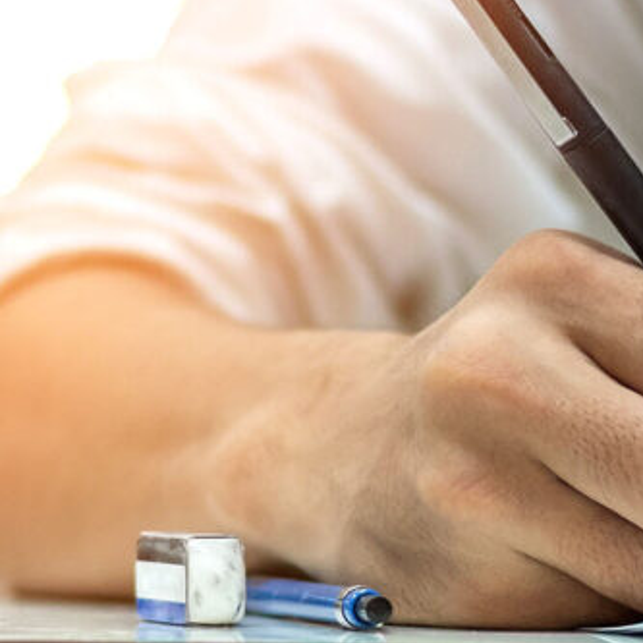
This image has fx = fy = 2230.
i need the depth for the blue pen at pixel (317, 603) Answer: 38.8 centimetres
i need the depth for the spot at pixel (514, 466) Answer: 39.8 centimetres
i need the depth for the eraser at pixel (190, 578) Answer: 37.9 centimetres
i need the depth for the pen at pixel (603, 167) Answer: 42.0 centimetres
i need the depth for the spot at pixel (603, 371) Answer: 40.5 centimetres
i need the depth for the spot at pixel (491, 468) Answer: 39.9 centimetres
